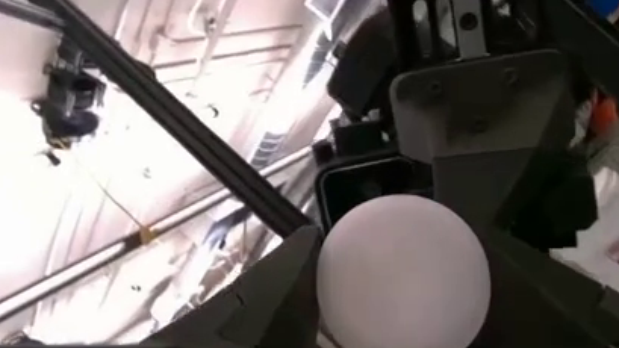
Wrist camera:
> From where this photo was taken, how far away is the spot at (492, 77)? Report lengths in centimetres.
15 centimetres.
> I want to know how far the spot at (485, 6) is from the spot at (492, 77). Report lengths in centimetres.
3 centimetres.
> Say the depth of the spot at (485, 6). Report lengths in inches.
6 inches.
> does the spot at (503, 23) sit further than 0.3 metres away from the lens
No.
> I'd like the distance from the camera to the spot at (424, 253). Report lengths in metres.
0.09 metres.
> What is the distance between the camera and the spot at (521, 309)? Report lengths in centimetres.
8 centimetres.
